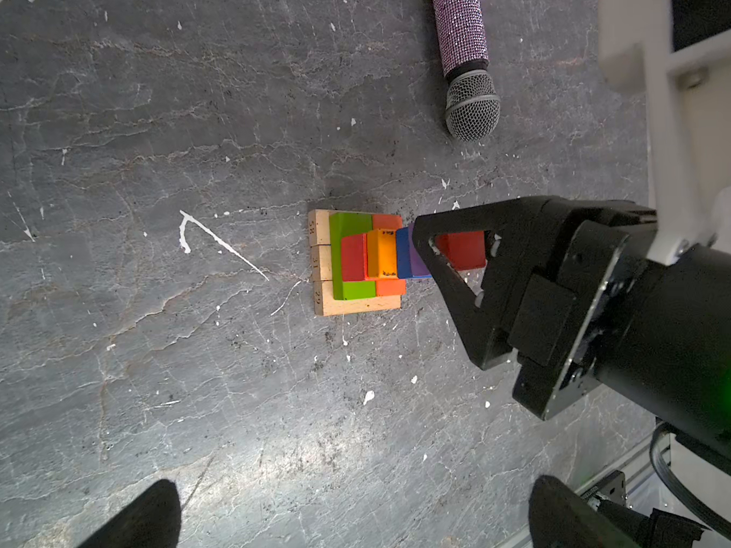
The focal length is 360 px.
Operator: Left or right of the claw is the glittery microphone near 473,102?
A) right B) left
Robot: A
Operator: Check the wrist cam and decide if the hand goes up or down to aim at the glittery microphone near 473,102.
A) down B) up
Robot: B
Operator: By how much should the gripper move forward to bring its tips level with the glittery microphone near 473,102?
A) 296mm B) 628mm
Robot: A
